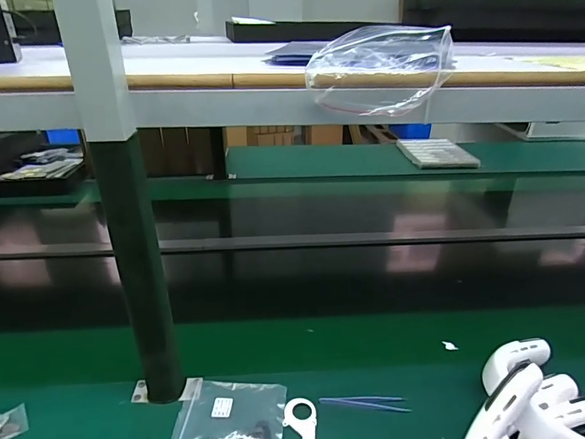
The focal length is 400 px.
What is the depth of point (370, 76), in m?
0.408
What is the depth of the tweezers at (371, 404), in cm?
58.2
